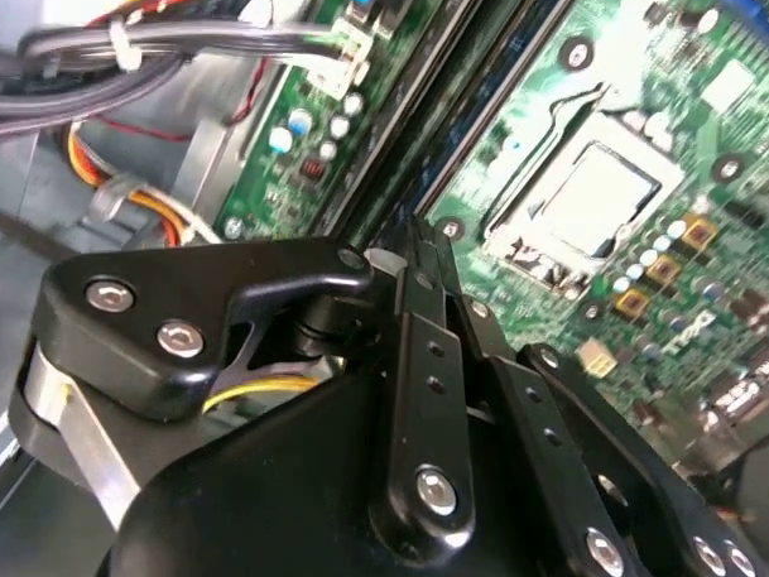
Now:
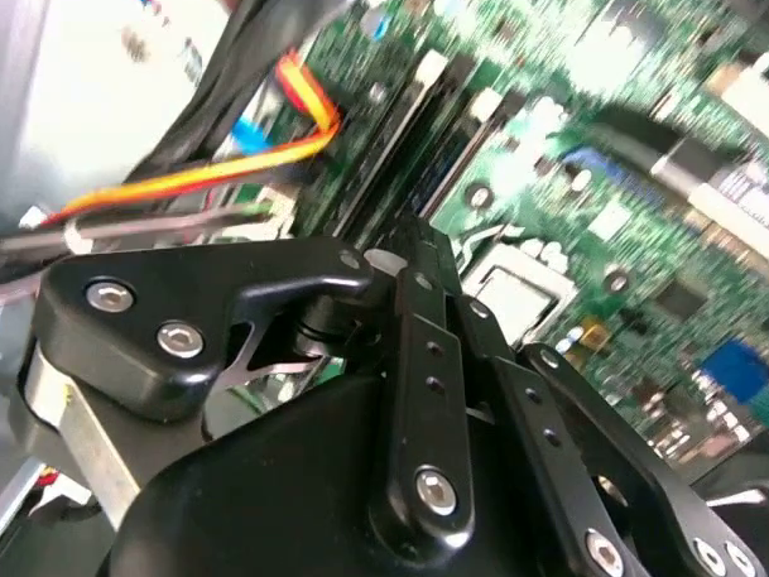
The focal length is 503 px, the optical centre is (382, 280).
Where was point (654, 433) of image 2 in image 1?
[752, 358]
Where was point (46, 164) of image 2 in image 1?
hidden
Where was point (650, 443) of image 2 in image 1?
[745, 372]
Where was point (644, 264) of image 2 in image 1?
[762, 144]
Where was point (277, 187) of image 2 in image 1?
[352, 20]
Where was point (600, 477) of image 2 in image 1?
on the gripper
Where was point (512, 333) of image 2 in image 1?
[603, 229]
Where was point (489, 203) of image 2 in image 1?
[588, 63]
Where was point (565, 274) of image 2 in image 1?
[669, 155]
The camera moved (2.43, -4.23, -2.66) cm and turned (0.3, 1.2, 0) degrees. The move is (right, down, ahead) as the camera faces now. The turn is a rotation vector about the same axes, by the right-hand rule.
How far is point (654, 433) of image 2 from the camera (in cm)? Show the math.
In image 1: (752, 358)
Lens distortion: small
Without the rotation = (752, 358) rotated by (-0.3, -1.2, 0) degrees = (736, 360)
Shift in x = 736 - 654 = 82 px
Pixels from centre = 736 - 382 = 354 px
Depth = (focal length * move right - pixels from centre * move ahead) / shift = (503 * 2.43 - 354 * (-2.66)) / 82 = (1222.29 - (-941.64)) / 82 = 2163.93 / 82 = 26.4 cm
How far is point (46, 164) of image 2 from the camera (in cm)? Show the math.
In image 1: hidden, so can't triangulate
Depth: about 20.3 cm
